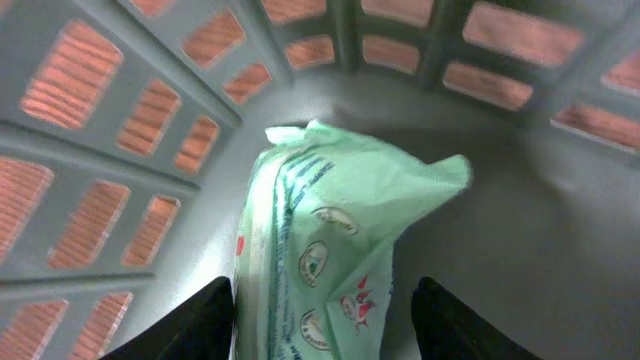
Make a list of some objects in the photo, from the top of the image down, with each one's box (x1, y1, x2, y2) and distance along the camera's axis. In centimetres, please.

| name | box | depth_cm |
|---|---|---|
| gray plastic basket | [0, 0, 640, 359] | 10.8 |
| light green plastic packet | [234, 121, 471, 360] | 8.6 |

